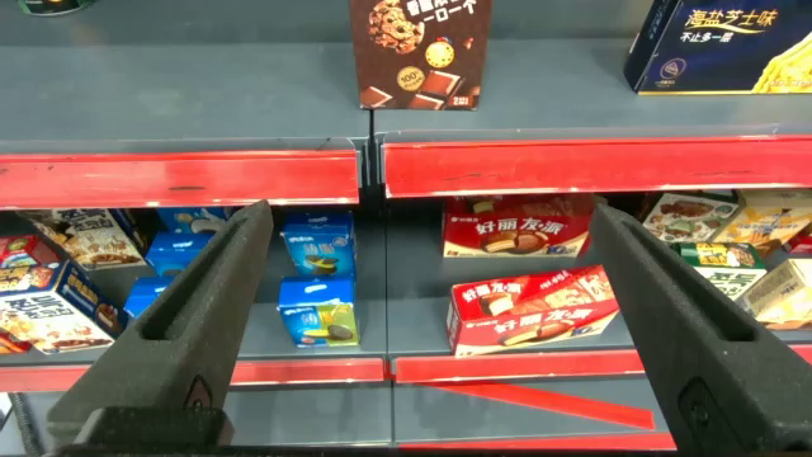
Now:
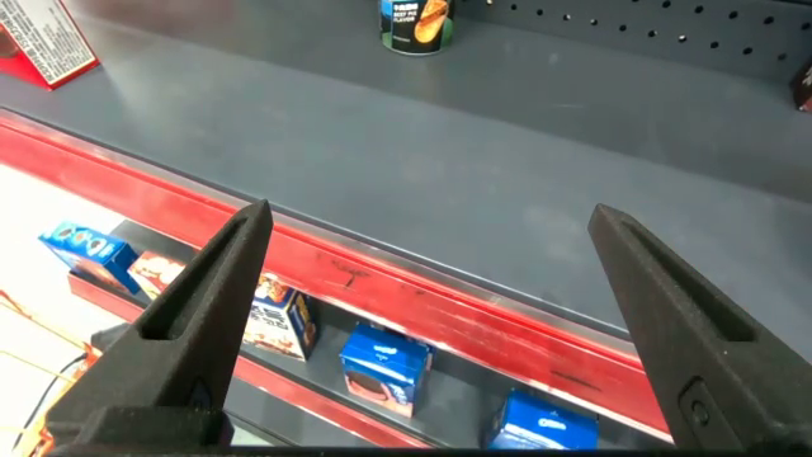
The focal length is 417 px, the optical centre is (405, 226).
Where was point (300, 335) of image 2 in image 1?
[93, 317]
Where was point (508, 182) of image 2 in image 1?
[132, 79]
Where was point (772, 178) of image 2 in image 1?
[340, 32]
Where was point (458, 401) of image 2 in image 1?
[266, 319]
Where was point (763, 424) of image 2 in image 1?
on the gripper
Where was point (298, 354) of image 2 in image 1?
[106, 339]
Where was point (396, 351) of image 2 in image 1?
hidden
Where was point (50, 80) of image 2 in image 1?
out of view
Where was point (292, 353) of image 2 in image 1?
[98, 340]
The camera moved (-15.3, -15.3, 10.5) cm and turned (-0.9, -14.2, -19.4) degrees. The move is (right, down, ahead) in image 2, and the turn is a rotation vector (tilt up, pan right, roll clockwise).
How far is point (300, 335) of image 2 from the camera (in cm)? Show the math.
Match in image 1: (93, 317)
Lens distortion: small
Without the rotation = (93, 317) rotated by (0.9, 14.2, 19.4) degrees = (221, 220)
Disparity in y = 220 - 335 = -115 px
Pixels from centre = 220 - 226 = -6 px
Depth = (focal length * move down - pixels from centre * move ahead) / disparity = (417 * (-15.3) - (-6) * 10.5) / (-115) = (-6380.1 - (-63)) / (-115) = -6317.1 / (-115) = 54.9 cm
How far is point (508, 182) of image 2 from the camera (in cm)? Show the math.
Match in image 1: (132, 79)
Lens distortion: small
Without the rotation = (132, 79) rotated by (0.9, 14.2, 19.4) degrees = (315, 29)
Disparity in x = 315 - 508 = -193 px
Pixels from centre = 315 - 405 = -90 px
Depth = (focal length * move right - pixels from centre * move ahead) / disparity = (417 * (-15.3) - (-90) * 10.5) / (-193) = (-6380.1 - (-945)) / (-193) = -5435.1 / (-193) = 28.2 cm
